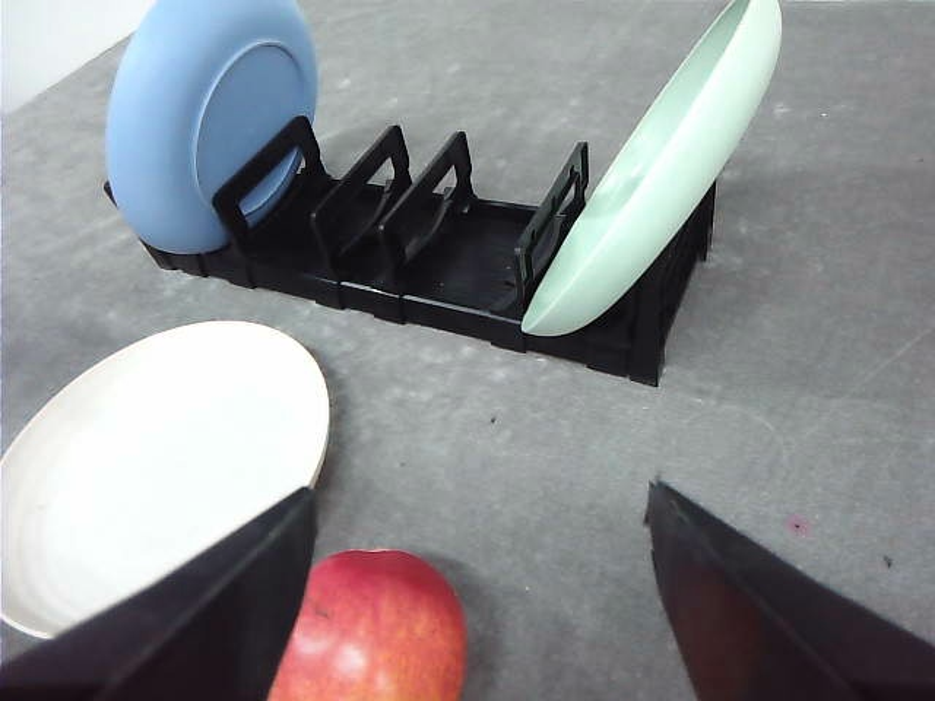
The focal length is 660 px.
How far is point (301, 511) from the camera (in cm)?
11.4
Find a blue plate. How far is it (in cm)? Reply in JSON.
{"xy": [215, 73], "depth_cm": 39.0}
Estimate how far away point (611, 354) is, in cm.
36.4
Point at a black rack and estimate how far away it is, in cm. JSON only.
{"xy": [401, 251], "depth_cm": 40.4}
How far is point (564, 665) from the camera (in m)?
0.281
